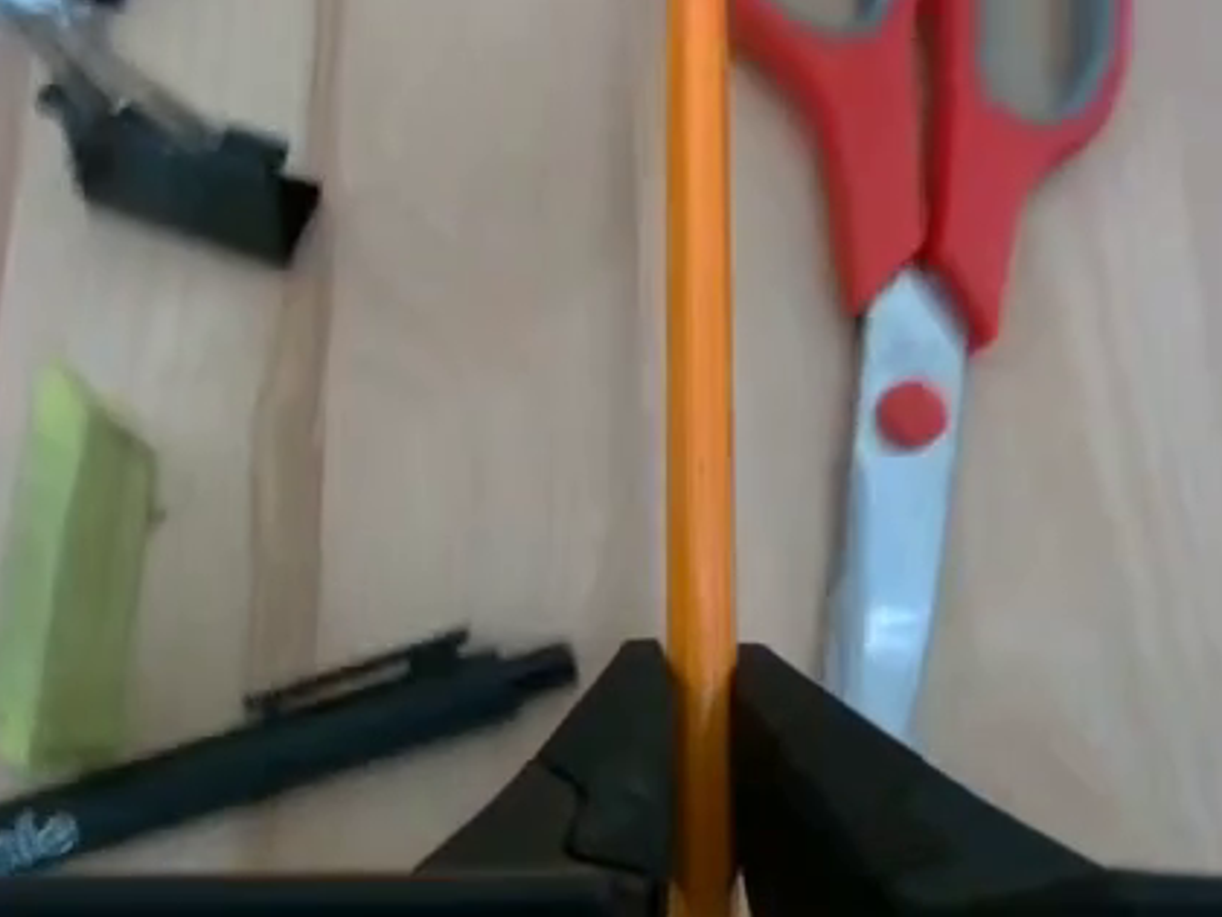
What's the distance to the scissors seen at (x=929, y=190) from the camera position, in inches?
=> 5.8 inches.
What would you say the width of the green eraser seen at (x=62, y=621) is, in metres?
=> 0.018 metres.
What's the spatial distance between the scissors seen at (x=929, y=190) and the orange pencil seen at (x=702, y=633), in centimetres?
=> 9.7 centimetres.
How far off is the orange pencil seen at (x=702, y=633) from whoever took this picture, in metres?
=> 0.085 metres.
